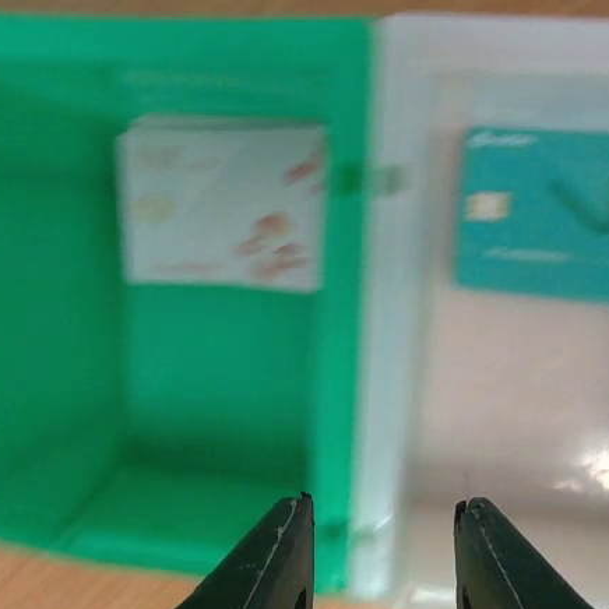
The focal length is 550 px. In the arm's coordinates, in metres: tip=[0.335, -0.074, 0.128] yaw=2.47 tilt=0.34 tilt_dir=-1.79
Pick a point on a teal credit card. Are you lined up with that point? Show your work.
Teal credit card: at (602, 217)
Going straight down, the gripper lands at: (409, 444)
Offset right in the image ≈ 0.057 m
Offset up in the image ≈ 0.058 m
Image right, in the arm's axes = (cos(yaw), sin(yaw)) = (cos(2.47), sin(2.47)) = (-0.783, 0.622)
Image up, in the arm's axes = (-sin(yaw), cos(yaw)) = (-0.622, -0.783)
Move = offset right × image right + offset up × image up = 0.057 × (-0.783, 0.622) + 0.058 × (-0.622, -0.783) = (-0.081, -0.010) m
Target = tip + move = (0.335, -0.074) + (-0.081, -0.010) = (0.254, -0.084) m
Distance to move = √((-0.081)² + (-0.010)²) = 0.082 m
Lined up (within 0.02 m)? 0.082 ≥ 0.02, so no
